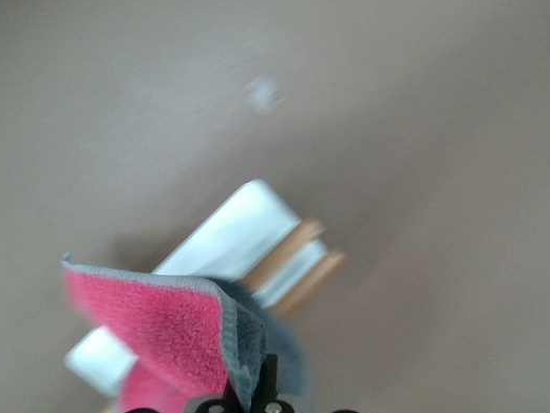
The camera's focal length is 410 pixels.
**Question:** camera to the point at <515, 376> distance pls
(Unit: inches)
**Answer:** About 18.4 inches.

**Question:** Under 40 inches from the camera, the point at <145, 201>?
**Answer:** Yes.

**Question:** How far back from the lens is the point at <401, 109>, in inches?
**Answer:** About 16.0 inches.

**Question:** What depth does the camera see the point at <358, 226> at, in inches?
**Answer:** About 16.1 inches.

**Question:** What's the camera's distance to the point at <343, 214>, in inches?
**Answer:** About 15.9 inches.

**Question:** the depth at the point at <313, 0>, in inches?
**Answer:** About 14.9 inches.

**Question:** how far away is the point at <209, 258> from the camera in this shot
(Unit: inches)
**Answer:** About 14.9 inches.

